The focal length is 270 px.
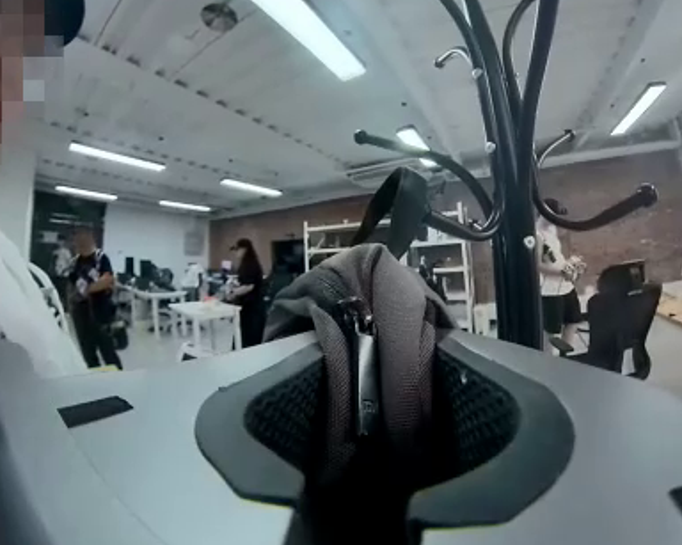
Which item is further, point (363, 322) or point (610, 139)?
point (610, 139)

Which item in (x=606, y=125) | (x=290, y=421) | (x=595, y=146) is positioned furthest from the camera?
(x=595, y=146)

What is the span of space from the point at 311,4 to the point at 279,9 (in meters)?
0.161

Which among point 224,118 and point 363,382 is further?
point 224,118

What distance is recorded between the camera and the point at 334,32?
1.057m

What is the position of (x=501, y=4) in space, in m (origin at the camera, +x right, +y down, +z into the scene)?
(0.970, -1.627, 0.922)

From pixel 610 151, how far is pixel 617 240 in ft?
4.283

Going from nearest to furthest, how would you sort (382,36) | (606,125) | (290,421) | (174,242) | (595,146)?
(290,421) → (382,36) → (606,125) → (595,146) → (174,242)

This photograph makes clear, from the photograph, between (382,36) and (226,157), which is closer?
(382,36)

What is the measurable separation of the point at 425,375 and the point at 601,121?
401.5cm

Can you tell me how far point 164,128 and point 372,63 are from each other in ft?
8.885

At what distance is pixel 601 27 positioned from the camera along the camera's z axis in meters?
0.818

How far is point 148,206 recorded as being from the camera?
4622 millimetres

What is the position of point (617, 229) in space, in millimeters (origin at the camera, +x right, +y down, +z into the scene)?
(3868, -340, 2597)

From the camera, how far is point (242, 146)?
132.54 inches

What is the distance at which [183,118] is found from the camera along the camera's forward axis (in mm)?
2550

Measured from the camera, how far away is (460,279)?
3.688m

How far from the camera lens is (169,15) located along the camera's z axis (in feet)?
3.677

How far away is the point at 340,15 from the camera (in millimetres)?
1191

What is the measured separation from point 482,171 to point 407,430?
14.009ft

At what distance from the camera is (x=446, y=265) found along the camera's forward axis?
3756 millimetres

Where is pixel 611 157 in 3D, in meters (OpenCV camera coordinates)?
(3.860, -1.410, 2.401)

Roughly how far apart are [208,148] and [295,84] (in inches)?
78.44
